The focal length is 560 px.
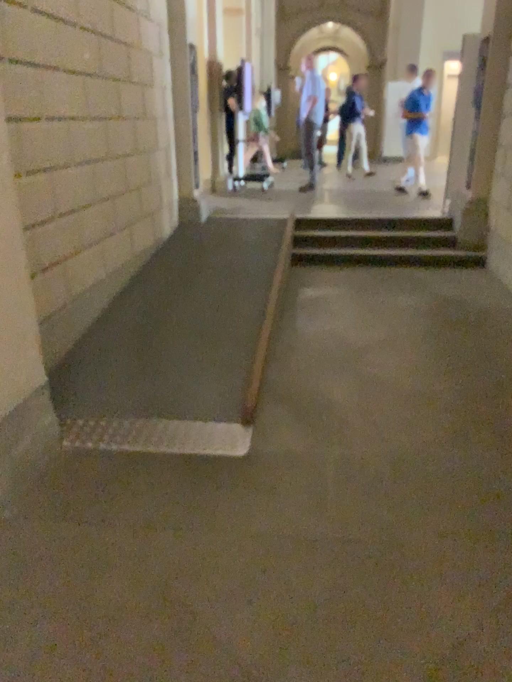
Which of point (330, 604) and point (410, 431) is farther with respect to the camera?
point (410, 431)

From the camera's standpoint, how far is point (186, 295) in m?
4.35

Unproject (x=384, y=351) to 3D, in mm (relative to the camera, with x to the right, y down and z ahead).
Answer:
(869, 122, 3748)

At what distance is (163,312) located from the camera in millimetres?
4090

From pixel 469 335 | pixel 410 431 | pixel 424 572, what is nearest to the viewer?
pixel 424 572

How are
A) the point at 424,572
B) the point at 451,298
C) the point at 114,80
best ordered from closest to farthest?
the point at 424,572, the point at 114,80, the point at 451,298

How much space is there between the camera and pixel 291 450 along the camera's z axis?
2654 mm

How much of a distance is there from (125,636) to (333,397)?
70.0 inches

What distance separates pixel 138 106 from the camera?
4.91m

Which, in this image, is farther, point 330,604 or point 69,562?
point 69,562

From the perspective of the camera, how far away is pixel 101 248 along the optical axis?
4.14 metres

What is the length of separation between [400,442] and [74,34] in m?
3.17

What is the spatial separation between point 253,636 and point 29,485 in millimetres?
1220

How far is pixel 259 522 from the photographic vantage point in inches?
85.6

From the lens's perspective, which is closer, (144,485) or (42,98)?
(144,485)

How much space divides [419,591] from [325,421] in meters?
1.14

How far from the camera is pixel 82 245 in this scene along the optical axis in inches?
150

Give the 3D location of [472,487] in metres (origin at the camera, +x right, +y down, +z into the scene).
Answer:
(0.93, 0.66, 2.38)

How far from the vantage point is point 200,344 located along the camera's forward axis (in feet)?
11.9

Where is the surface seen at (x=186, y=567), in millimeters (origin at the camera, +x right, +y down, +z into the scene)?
(-240, 824, 1958)

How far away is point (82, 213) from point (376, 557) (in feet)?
9.48

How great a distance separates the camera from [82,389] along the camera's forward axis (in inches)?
124

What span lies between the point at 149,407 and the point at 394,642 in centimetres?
172
